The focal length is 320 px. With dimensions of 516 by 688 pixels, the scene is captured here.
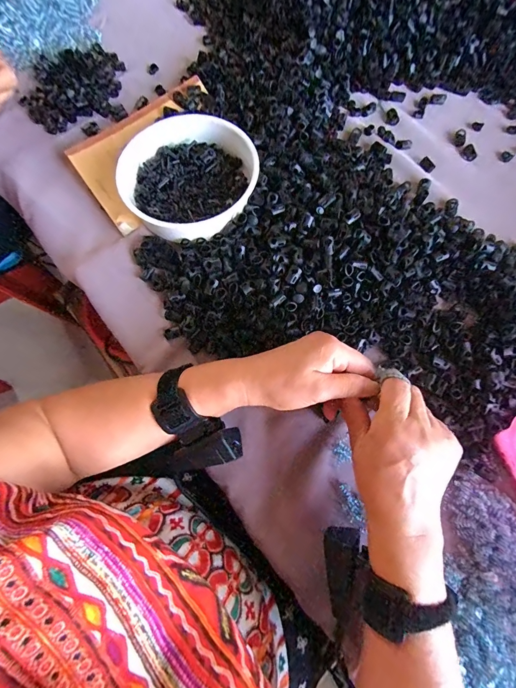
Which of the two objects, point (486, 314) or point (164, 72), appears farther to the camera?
point (164, 72)

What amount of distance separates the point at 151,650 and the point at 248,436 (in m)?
0.178

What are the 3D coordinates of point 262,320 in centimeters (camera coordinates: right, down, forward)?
(0.5, -2.6, 35.8)

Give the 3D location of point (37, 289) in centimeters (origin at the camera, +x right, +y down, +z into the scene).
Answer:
(-46.6, -11.6, 68.6)

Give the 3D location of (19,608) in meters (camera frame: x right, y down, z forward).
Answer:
(-0.127, 0.141, 0.172)

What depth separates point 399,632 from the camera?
0.238 metres

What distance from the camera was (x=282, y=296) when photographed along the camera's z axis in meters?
0.353

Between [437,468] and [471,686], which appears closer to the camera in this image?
[437,468]

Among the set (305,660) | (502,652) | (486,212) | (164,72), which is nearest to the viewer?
(502,652)

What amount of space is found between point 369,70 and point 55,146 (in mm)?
450

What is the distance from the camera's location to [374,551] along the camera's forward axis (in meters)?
0.264

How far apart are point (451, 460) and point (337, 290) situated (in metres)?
0.195

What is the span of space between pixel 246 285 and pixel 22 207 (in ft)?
1.085

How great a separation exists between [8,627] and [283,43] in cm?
64.1

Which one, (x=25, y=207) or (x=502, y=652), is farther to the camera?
(x=25, y=207)

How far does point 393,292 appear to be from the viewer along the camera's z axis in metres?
0.368

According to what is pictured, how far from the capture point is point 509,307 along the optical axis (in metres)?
0.367

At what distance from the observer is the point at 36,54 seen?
1.576ft

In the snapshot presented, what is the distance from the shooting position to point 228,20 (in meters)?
0.492

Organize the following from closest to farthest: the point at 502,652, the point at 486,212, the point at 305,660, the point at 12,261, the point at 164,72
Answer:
the point at 502,652 → the point at 305,660 → the point at 486,212 → the point at 164,72 → the point at 12,261

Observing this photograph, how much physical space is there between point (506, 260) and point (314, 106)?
31.4cm

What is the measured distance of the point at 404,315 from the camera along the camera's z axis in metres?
0.370

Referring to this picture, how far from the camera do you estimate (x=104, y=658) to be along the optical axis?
0.190m
